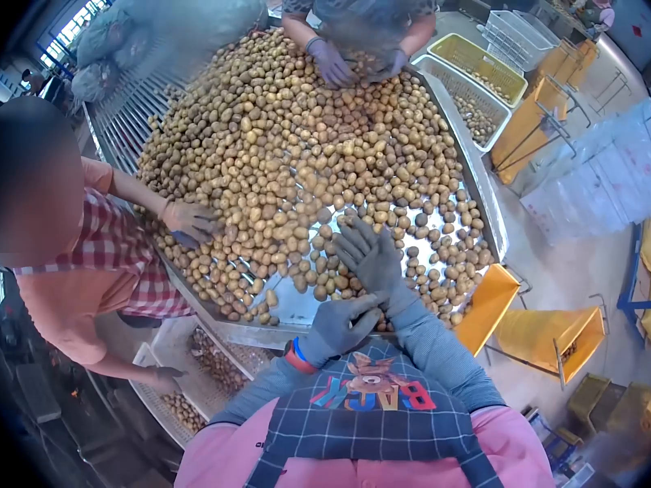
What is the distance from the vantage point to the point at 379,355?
1.284 ft

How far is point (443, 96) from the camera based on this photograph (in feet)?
1.99

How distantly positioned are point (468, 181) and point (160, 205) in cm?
85.1

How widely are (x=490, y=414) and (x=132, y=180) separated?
85.9cm

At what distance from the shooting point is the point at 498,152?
1373 millimetres

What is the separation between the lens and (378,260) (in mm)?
439

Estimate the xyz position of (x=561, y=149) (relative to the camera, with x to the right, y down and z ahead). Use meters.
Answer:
(1.812, -0.724, 1.170)

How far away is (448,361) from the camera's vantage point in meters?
0.34

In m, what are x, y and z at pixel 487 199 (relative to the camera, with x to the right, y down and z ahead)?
(0.437, -0.119, 0.566)

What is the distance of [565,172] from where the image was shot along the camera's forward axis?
35.41 inches

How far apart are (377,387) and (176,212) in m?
0.61

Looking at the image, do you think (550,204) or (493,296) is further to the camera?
(550,204)

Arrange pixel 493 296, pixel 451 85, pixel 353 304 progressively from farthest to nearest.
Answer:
pixel 451 85
pixel 493 296
pixel 353 304

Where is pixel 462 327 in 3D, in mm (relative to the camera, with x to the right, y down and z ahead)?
(568, 360, 900)

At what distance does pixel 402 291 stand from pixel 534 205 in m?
1.66

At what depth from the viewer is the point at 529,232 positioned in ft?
4.54

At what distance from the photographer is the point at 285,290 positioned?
0.64 meters

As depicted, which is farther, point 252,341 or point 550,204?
point 550,204

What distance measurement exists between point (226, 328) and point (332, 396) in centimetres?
43.1

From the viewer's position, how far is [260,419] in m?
0.24

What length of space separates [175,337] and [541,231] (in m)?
2.34

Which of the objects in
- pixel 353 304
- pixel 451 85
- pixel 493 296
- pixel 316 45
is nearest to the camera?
pixel 353 304
